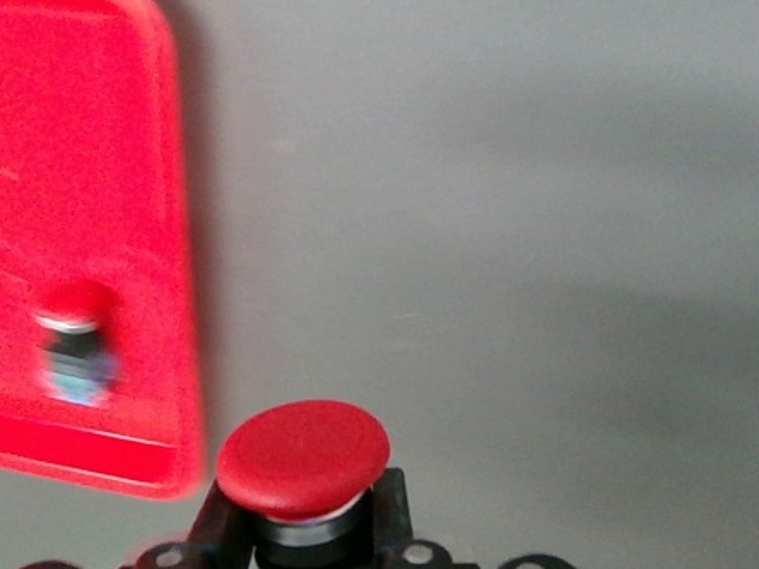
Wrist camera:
I need the width of the red button seen at (298, 460). Answer in centimetres. Answer: 3.5 centimetres
what is distance of the red button seen at (298, 460) to the camera
Answer in centimetres. Answer: 13.4 centimetres
